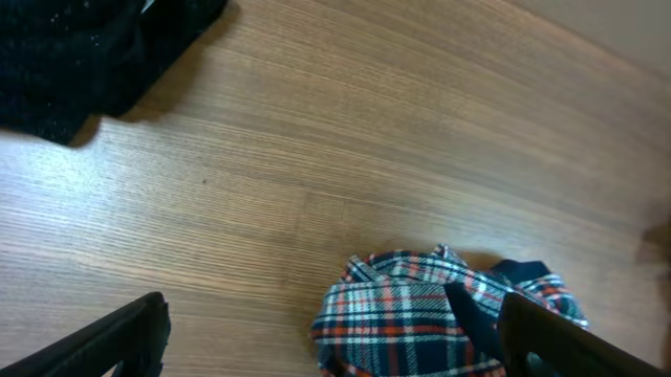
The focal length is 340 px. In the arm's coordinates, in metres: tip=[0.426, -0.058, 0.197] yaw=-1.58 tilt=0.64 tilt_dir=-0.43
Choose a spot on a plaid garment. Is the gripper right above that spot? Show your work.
Plaid garment: pixel (388, 326)
Going straight down, the gripper lands at: (262, 255)
Gap right in the picture: about 0.075 m
Gap up in the picture: about -0.041 m
Picture right, in the arm's axes = (cos(yaw), sin(yaw)) = (cos(-1.58), sin(-1.58)) = (-0.009, -1.000)
Picture up, in the arm's axes = (-sin(yaw), cos(yaw)) = (1.000, -0.009)
Move = gap right * picture right + gap up * picture up = 0.075 * (-0.009, -1.000) + (-0.041) * (1.000, -0.009) = (-0.042, -0.075) m
Goal = tip + move = (0.426, -0.058) + (-0.042, -0.075) = (0.384, -0.133) m
Length of the move = sqrt((-0.042)^2 + (-0.075)^2) = 0.086 m
Lined up (within 0.02 m)? 0.086 >= 0.02, so no
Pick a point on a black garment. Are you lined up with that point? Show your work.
Black garment: pixel (89, 50)
Going straight down, the gripper lands at: (262, 255)
Gap right in the picture: about -0.116 m
Gap up in the picture: about 0.129 m
Picture right, in the arm's axes = (cos(yaw), sin(yaw)) = (cos(-1.58), sin(-1.58)) = (-0.009, -1.000)
Picture up, in the arm's axes = (-sin(yaw), cos(yaw)) = (1.000, -0.009)
Move = gap right * picture right + gap up * picture up = -0.116 * (-0.009, -1.000) + 0.129 * (1.000, -0.009) = (0.130, 0.115) m
Goal = tip + move = (0.426, -0.058) + (0.130, 0.115) = (0.556, 0.057) m
Length of the move = sqrt(0.130^2 + 0.115^2) = 0.174 m
Lined up (within 0.02 m)? 0.174 >= 0.02, so no
